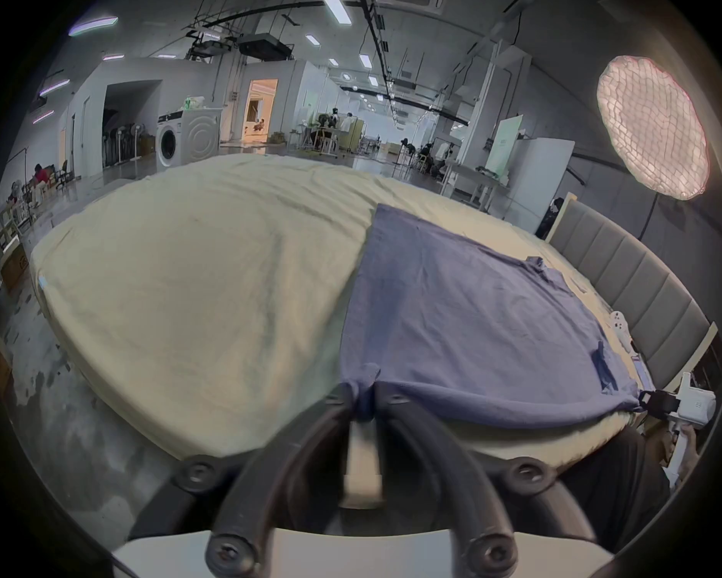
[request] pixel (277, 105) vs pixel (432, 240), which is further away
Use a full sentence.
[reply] In this photo, of pixel (277, 105) and pixel (432, 240), the more distant one is pixel (277, 105).
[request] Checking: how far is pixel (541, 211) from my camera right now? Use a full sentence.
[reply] Seen from the camera, pixel (541, 211) lies at a depth of 213.5 cm.
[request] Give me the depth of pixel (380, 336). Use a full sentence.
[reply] The camera is separated from pixel (380, 336) by 19.4 cm.
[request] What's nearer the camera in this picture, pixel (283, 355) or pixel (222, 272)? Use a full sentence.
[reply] Out of pixel (283, 355) and pixel (222, 272), closest to the camera is pixel (283, 355).
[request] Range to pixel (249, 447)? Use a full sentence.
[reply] The z-distance from the camera to pixel (249, 447) is 10.1 cm.
